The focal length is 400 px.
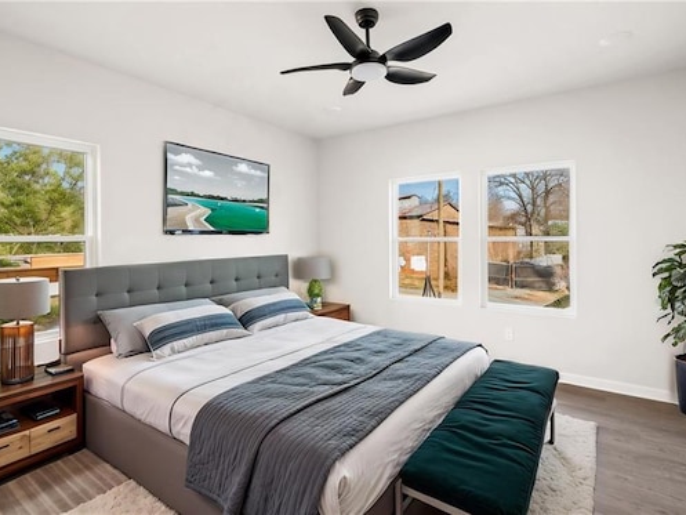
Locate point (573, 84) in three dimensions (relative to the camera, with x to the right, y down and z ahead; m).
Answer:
(2.04, -1.53, 3.51)

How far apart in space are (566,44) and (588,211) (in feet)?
5.02

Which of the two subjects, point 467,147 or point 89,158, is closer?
point 89,158

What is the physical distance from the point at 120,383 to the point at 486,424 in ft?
6.96

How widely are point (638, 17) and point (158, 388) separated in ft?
12.0

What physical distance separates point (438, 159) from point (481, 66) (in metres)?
1.35

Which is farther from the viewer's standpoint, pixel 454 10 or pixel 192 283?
pixel 192 283

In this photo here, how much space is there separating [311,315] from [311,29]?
100 inches

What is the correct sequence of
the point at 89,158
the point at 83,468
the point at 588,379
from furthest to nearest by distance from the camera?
the point at 588,379, the point at 89,158, the point at 83,468

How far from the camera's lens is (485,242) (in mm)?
4225

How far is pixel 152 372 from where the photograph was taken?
2.43 metres

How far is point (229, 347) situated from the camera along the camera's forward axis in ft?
9.71

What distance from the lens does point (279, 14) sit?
2417 millimetres

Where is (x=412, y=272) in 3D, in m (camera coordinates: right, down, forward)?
(0.84, 0.19, 4.81)

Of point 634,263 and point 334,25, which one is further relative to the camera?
point 634,263

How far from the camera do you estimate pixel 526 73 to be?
3.26 m

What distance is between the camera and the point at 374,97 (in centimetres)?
382

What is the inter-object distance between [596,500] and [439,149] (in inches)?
134

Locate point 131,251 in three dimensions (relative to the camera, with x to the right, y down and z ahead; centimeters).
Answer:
(-179, -5, 334)

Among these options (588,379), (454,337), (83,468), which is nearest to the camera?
(83,468)

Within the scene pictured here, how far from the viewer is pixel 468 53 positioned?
9.51 ft

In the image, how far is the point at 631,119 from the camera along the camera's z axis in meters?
3.40

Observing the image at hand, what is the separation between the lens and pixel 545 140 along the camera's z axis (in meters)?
3.80
